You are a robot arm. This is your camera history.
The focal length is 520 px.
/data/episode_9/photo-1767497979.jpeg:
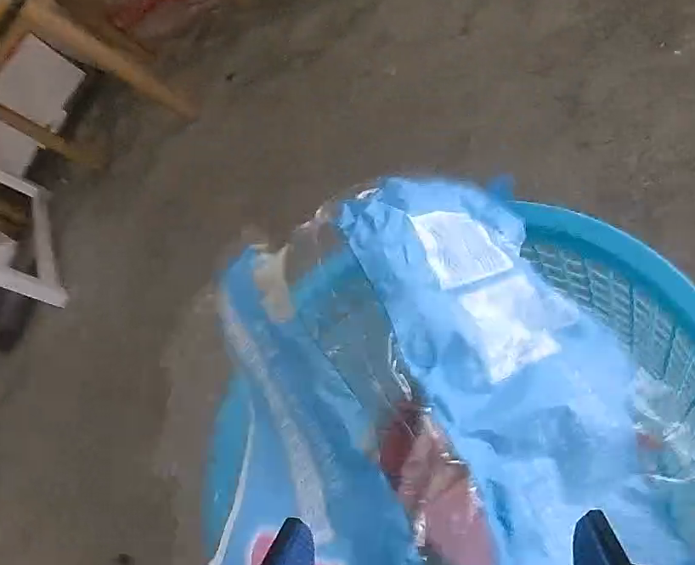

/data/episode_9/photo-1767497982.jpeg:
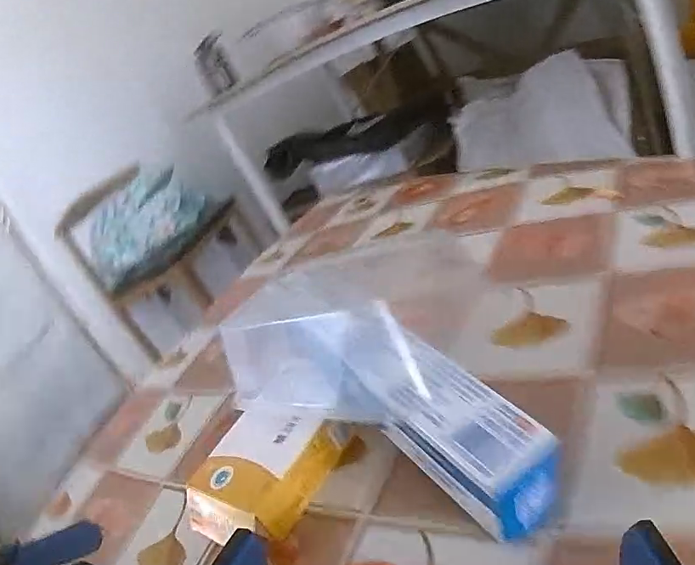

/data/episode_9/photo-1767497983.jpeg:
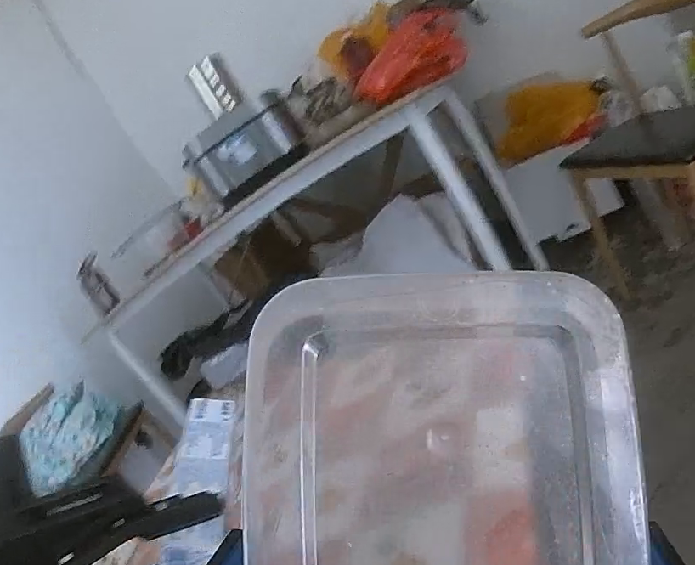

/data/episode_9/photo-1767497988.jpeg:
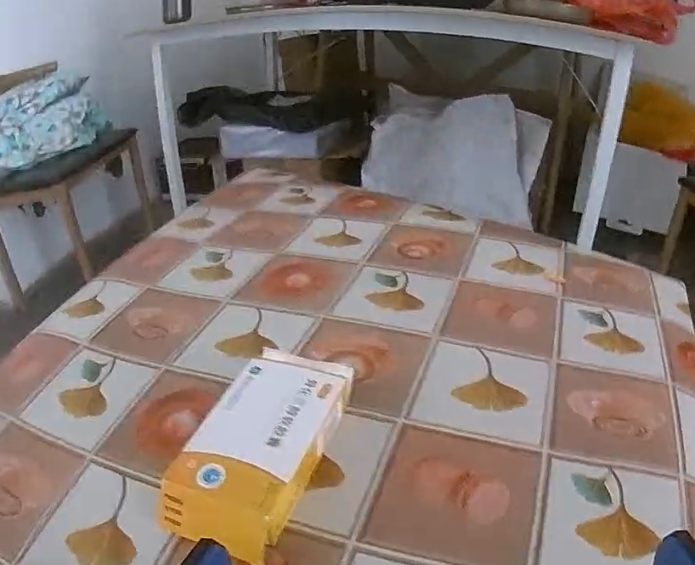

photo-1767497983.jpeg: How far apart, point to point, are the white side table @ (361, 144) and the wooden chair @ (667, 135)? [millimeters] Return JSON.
{"value_mm": 652}

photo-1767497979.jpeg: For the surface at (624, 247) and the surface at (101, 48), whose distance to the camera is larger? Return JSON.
{"value": "surface at (101, 48)"}

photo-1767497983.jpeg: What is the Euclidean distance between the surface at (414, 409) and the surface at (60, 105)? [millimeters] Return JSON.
{"value_mm": 2935}

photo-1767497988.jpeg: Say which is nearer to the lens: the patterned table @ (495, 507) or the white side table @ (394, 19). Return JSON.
{"value": "patterned table"}

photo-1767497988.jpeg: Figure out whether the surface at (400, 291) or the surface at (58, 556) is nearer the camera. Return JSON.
{"value": "surface at (58, 556)"}

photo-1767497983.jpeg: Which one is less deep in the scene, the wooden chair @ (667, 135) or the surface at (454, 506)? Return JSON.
{"value": "surface at (454, 506)"}

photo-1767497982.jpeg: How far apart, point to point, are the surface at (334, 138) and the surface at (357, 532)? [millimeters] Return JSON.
{"value_mm": 1345}

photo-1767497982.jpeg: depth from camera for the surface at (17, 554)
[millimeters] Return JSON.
{"value_mm": 221}

